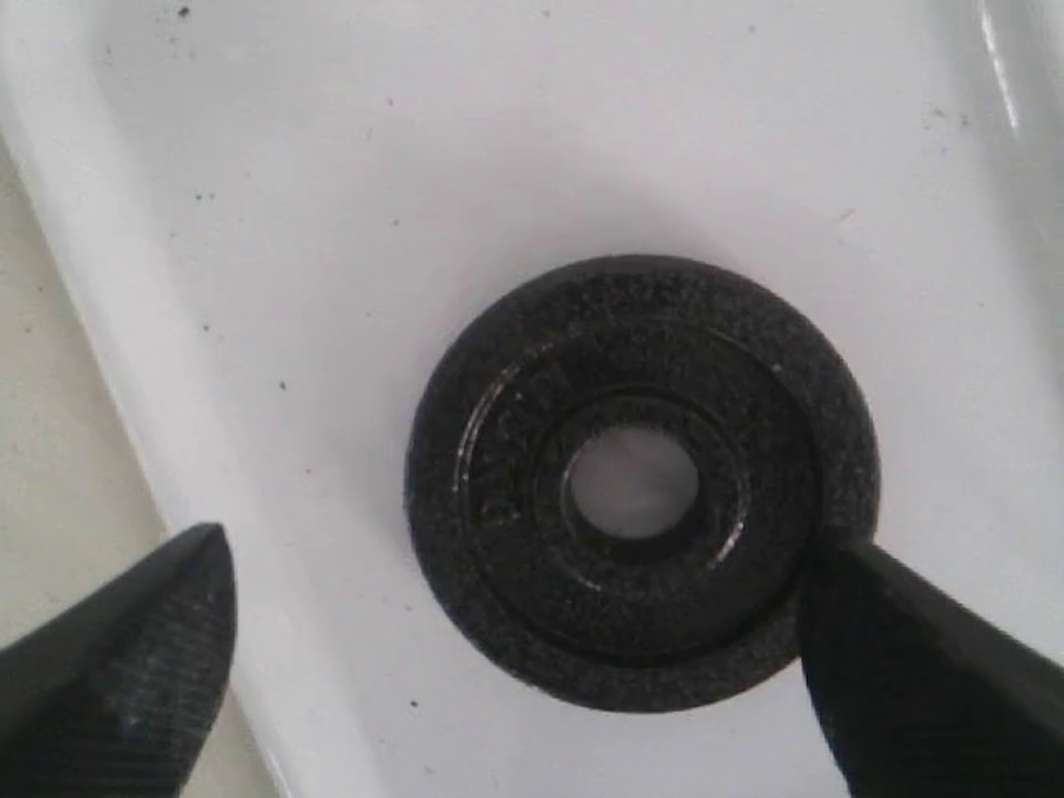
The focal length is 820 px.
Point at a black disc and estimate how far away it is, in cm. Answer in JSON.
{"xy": [674, 619], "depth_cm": 16.1}
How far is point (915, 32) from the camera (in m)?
0.16
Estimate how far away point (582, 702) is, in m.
0.16
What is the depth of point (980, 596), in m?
0.17
